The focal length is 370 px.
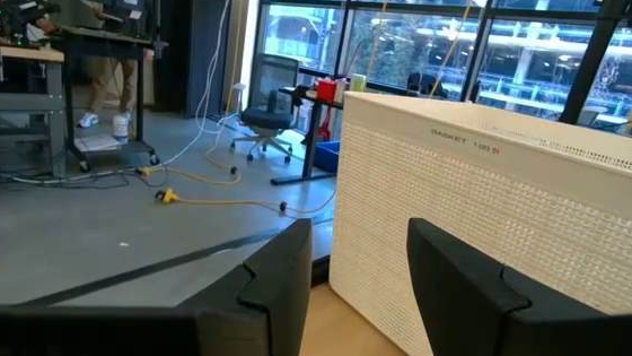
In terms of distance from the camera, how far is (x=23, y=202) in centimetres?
216.1

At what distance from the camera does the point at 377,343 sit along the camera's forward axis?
350 mm

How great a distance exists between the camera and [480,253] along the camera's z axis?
79 millimetres

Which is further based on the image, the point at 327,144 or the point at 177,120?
the point at 177,120

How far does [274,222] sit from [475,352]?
8.115 feet

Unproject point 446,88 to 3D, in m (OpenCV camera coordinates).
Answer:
(1.276, -0.874, 3.549)

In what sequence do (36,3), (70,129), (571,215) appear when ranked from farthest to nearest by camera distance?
(70,129)
(36,3)
(571,215)

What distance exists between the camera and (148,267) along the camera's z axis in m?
1.807

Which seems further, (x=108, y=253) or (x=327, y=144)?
(x=327, y=144)

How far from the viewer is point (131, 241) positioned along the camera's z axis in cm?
199.0

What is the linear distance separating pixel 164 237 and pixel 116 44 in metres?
1.567

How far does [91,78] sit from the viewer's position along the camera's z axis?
326.1 cm

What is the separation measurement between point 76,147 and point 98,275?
55.88 inches

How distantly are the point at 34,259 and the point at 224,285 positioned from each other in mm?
2128

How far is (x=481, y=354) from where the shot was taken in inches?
2.55

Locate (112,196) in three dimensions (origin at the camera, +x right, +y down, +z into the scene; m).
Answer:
(-1.355, 0.120, 2.425)

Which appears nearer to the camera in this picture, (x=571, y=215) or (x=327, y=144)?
(x=571, y=215)

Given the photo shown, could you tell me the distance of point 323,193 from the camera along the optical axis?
3144mm

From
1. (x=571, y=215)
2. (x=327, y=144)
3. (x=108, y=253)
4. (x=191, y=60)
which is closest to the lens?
(x=571, y=215)

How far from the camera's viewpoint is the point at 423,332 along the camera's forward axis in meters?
0.314

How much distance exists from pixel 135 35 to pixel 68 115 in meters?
0.772

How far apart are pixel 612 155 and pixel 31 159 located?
3.312 meters

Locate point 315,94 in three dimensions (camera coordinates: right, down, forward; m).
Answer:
(-0.005, -0.623, 2.718)
